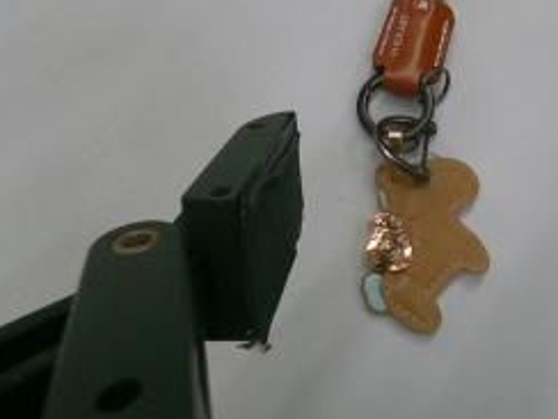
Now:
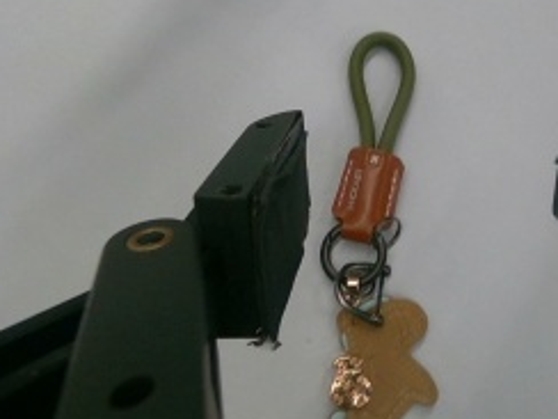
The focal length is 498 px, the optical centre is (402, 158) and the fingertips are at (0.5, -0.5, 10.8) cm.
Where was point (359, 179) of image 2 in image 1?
[405, 25]
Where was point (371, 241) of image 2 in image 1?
[417, 93]
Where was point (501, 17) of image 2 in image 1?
out of view
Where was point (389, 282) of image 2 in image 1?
[436, 140]
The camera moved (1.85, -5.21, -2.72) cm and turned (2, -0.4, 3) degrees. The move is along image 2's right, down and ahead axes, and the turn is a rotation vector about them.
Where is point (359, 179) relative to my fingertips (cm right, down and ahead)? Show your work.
In image 1: (405, 25)
Lens distortion: small
With the camera's turn undone = (405, 25) rotated by (-2, 0.4, -3) degrees = (402, 43)
Disparity in y = 43 - 179 = -136 px
Pixels from centre = 43 - 158 = -115 px
Depth = (focal length × move down - pixels from centre × move ahead) / disparity = (498 × (-5.21) - (-115) × (-2.72)) / (-136) = (-2594.58 - 312.8) / (-136) = -2907.38 / (-136) = 21.4 cm
Right of the camera = (x - centre x) × depth / focal length = (359 - 402) × 21.4 / 498 = -1.8 cm
Down from the camera = (y - centre y) × depth / focal length = (179 - 158) × 21.4 / 498 = 0.9 cm
From the fingertips = (right, down, depth) - fingertips = (-1.8, 0.9, 21.4) - (0.5, -0.5, 10.8) = (-2.3, 1.4, 10.6) cm
Between the fingers? no
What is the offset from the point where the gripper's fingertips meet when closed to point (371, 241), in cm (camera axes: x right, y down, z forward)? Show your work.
In image 1: (417, 93)
Lens distortion: small
With the camera's turn undone = (417, 93) rotated by (-2, 0.4, -3) degrees = (417, 110)
Disparity in y = 110 - 241 = -131 px
Pixels from centre = 110 - 158 = -48 px
Depth = (focal length × move down - pixels from centre × move ahead) / disparity = (498 × (-5.21) - (-48) × (-2.72)) / (-131) = (-2594.58 - 130.56) / (-131) = -2725.14 / (-131) = 20.8 cm
Right of the camera = (x - centre x) × depth / focal length = (371 - 402) × 20.8 / 498 = -1.3 cm
Down from the camera = (y - centre y) × depth / focal length = (241 - 158) × 20.8 / 498 = 3.5 cm
From the fingertips = (right, down, depth) - fingertips = (-1.3, 3.5, 20.8) - (0.5, -0.5, 10.8) = (-1.8, 4.0, 10.0) cm
Between the fingers? no
